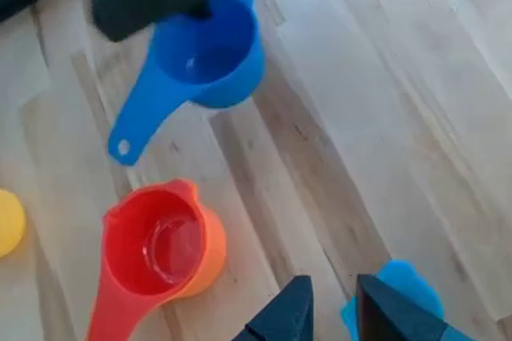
In image terms, to be aligned with the gripper, the blue cup at <204, 66> must travel to the right.
best vertical move in the frame to get away from the blue cup at <204, 66>: down
the on-screen vertical direction for getting the blue cup at <204, 66> to the orange plastic cup at <164, 233> is down
From the camera's view, the orange plastic cup at <164, 233> is located, with respect to the hand, on the left.
